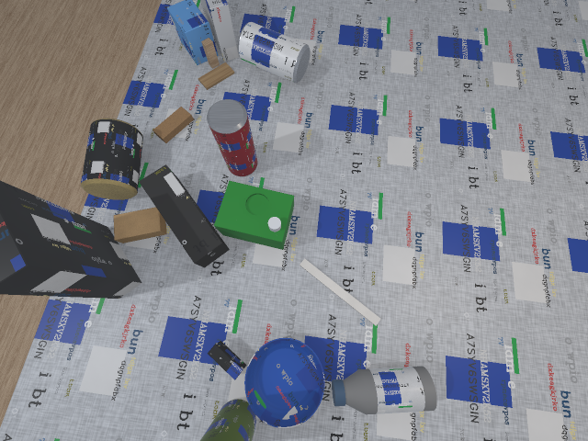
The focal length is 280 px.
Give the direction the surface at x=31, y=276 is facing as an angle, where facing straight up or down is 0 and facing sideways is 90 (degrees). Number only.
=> 90
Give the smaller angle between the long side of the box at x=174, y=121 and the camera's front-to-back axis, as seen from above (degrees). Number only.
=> 38
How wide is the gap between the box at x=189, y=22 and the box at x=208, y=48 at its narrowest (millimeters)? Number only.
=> 9
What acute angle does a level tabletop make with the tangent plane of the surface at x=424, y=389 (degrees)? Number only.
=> 12
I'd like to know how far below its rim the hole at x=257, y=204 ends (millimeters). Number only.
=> 5
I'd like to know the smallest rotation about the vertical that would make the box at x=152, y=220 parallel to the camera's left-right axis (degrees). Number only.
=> 12
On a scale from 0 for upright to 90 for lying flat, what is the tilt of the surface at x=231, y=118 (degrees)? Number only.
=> 90
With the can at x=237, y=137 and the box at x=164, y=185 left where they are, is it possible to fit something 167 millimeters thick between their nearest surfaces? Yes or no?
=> no
